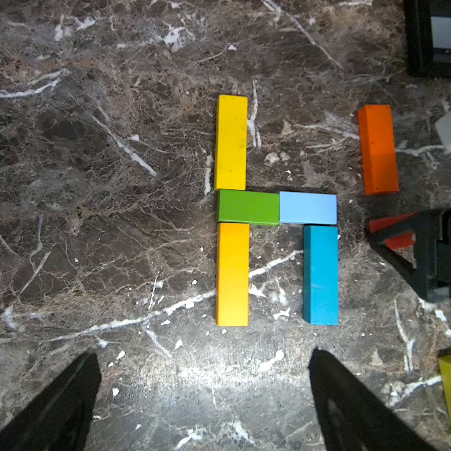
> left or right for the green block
Right.
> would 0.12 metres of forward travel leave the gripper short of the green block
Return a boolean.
True
